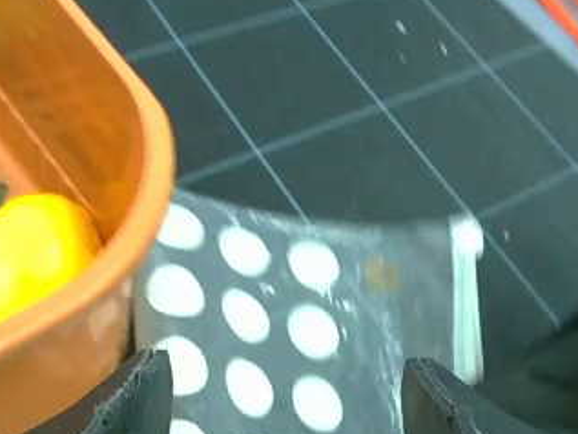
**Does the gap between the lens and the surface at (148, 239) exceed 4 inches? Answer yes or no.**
Yes

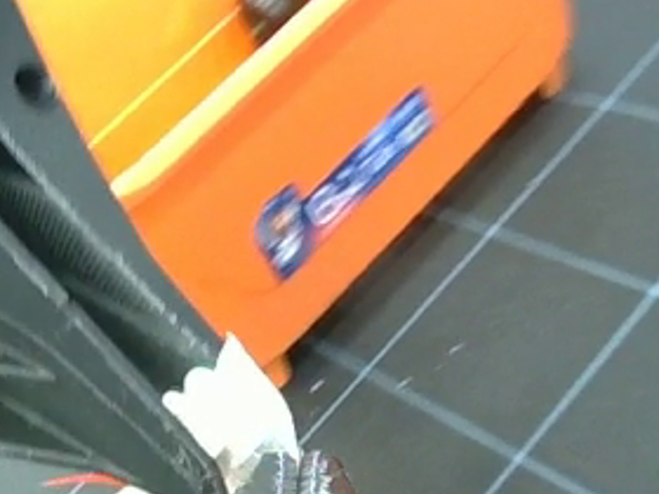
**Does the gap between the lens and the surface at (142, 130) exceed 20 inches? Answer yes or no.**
Yes

